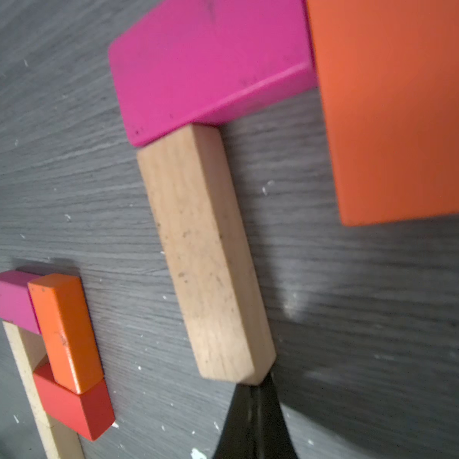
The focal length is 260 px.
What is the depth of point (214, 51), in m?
0.060
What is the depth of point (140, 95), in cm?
7.3
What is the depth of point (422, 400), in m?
0.070
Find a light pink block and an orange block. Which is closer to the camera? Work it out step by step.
Light pink block: pixel (211, 59), depth ≈ 6.1 cm
Orange block: pixel (55, 290), depth ≈ 13.1 cm
Comparison: 6.1 < 13.1
Closer to the camera: light pink block
